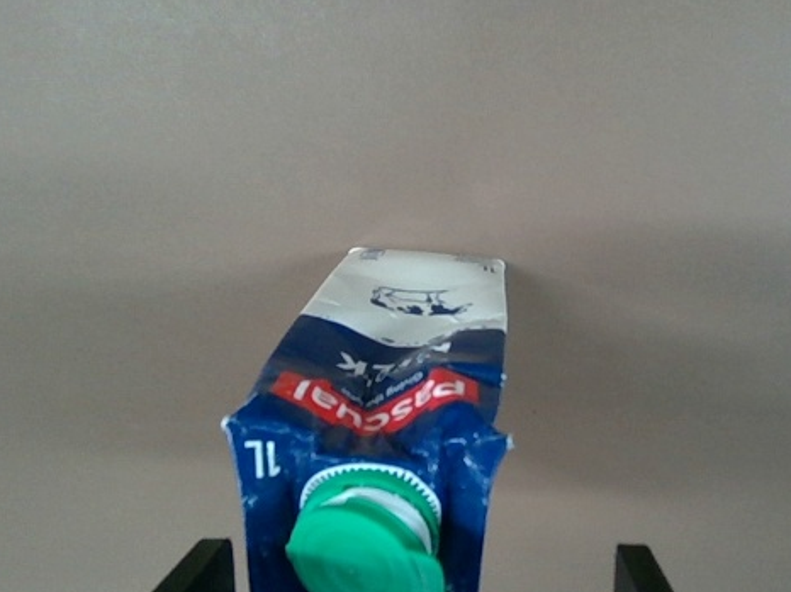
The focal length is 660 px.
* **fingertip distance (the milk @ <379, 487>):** 3.4 cm
